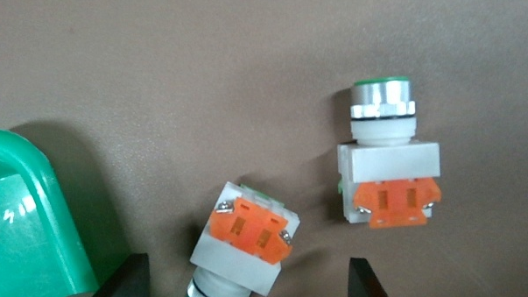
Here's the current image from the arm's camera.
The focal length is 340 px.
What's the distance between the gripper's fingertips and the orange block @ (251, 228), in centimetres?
3.7cm.
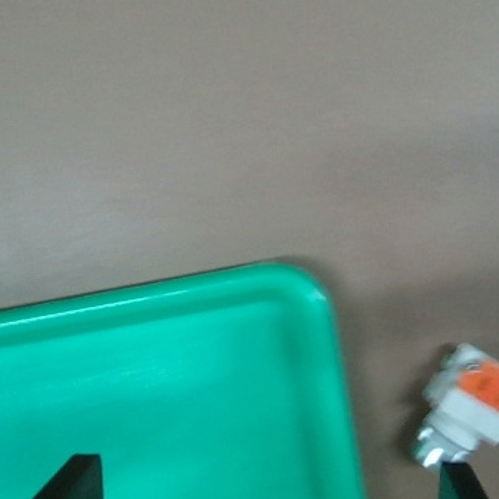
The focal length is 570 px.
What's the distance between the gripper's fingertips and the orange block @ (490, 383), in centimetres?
15.3cm.
